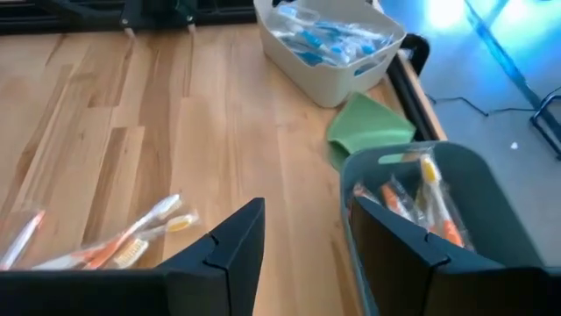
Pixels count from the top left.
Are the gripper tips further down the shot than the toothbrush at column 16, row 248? No
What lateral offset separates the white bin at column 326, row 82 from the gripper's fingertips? Right 4.1 centimeters
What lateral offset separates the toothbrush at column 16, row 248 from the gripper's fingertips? Left 29.0 centimeters
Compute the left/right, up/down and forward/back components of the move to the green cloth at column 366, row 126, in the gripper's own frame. Right 9.5 centimeters, then down 3.6 centimeters, then forward 26.5 centimeters
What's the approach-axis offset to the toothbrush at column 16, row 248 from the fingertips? Around 14.2 centimeters
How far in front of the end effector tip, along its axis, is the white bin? Around 27.8 centimeters
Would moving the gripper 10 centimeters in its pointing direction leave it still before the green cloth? Yes
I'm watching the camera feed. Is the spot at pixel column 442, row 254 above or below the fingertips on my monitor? Below
